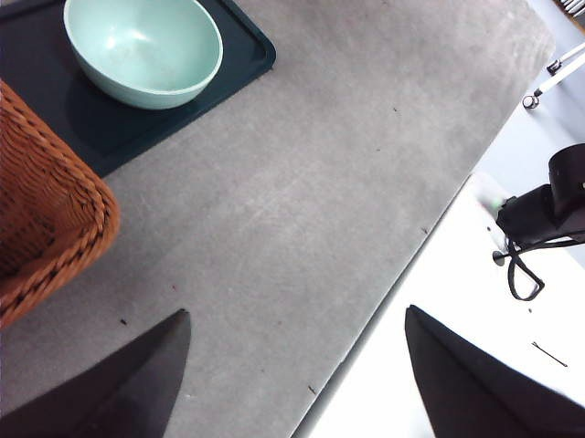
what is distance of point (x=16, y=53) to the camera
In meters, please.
0.337m
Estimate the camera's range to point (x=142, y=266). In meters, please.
0.322m
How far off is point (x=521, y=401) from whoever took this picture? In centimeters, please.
7.4cm
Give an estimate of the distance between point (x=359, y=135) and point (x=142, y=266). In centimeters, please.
27.9cm
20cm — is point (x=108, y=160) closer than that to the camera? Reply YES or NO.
NO
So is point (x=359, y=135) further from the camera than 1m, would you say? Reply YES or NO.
NO
